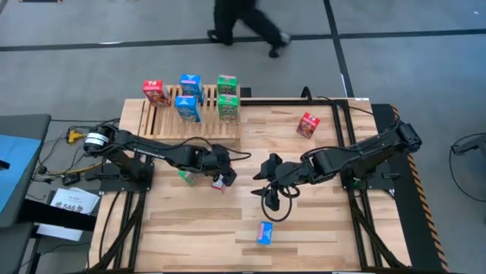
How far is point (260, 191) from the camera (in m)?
0.75
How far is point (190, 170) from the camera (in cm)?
74.4
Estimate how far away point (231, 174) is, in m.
0.85
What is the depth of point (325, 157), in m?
0.65
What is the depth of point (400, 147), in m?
0.65
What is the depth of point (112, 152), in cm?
67.4
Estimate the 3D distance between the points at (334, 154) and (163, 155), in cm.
48.2
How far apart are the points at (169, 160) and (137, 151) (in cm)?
9.3
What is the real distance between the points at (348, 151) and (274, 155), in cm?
22.5
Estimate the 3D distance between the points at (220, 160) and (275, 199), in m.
0.20
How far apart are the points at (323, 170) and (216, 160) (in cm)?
31.0
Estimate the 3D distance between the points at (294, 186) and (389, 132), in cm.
29.4
